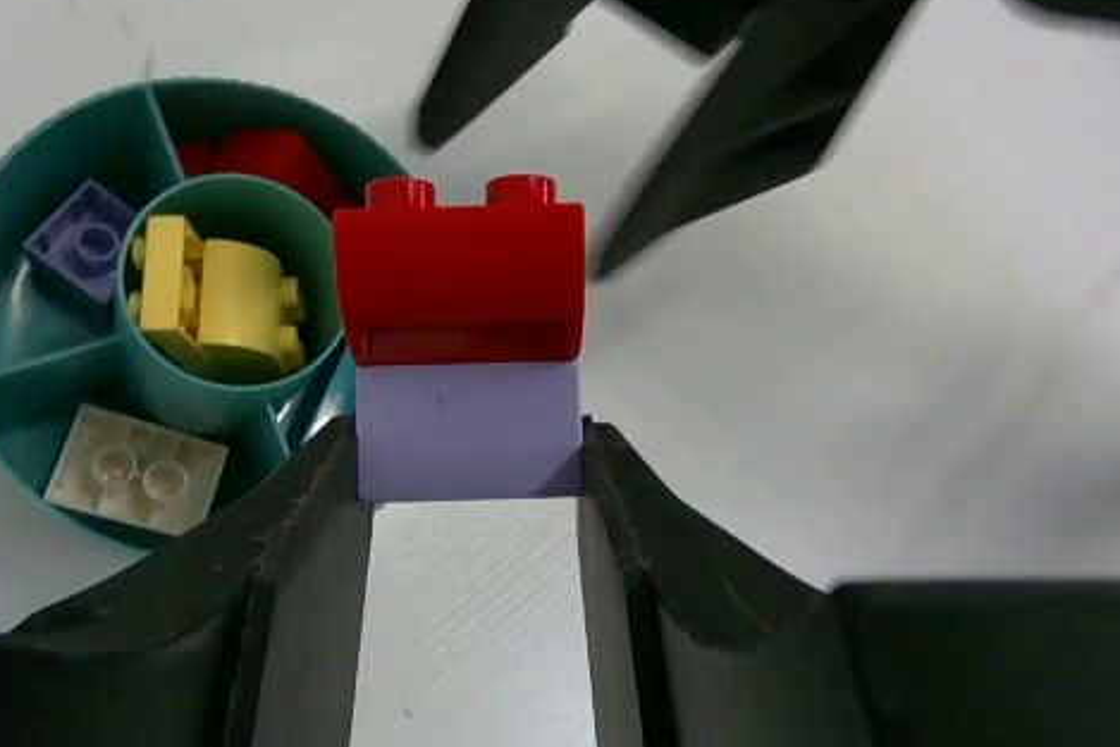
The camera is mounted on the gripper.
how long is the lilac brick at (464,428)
The true length of the lilac brick at (464,428), not its pixel size, is 1.2 inches.
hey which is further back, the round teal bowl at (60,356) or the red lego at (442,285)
When the round teal bowl at (60,356) and the red lego at (442,285) are compared by camera distance, the farther is the round teal bowl.
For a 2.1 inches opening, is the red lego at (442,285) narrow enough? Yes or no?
Yes.
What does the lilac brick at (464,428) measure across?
The lilac brick at (464,428) measures 0.7 inches across.
